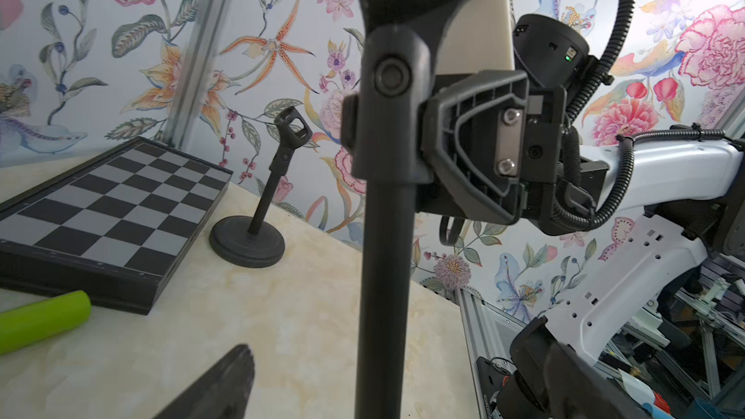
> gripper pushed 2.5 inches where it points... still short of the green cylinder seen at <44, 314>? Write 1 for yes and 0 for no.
1
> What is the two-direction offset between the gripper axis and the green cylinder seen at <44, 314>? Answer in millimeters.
To line the gripper up with the green cylinder seen at <44, 314> in its own frame, it should move 300 millimeters to the left and 113 millimeters down.
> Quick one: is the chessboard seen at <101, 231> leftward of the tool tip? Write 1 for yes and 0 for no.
1
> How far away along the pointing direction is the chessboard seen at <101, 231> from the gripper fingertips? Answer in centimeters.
Something like 21.7 centimeters.
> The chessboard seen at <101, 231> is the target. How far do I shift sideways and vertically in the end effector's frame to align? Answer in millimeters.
The alignment correction needed for the chessboard seen at <101, 231> in the end effector's frame is 332 millimeters to the left and 101 millimeters down.
